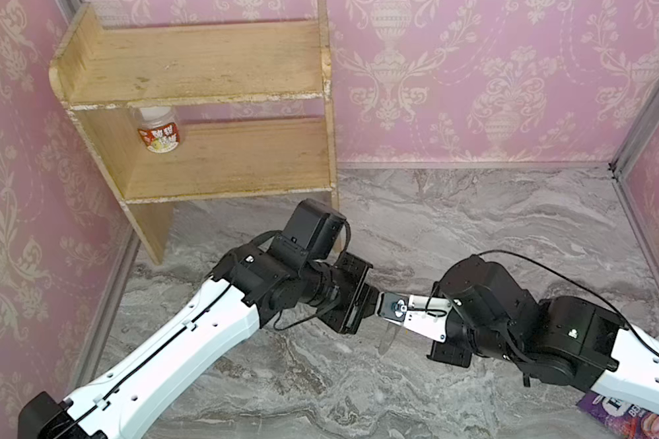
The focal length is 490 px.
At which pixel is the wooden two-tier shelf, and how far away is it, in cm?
(213, 111), 115.7 cm
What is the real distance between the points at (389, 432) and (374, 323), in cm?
20.3
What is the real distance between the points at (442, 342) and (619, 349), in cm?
20.8
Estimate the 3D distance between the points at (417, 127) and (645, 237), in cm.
59.5
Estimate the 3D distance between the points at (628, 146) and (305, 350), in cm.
91.3
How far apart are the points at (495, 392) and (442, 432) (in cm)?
12.2
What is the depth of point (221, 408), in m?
0.85
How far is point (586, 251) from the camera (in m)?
1.07
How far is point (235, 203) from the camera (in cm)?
116.5
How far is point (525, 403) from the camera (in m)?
0.86
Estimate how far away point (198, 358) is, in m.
0.47
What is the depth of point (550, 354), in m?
0.47
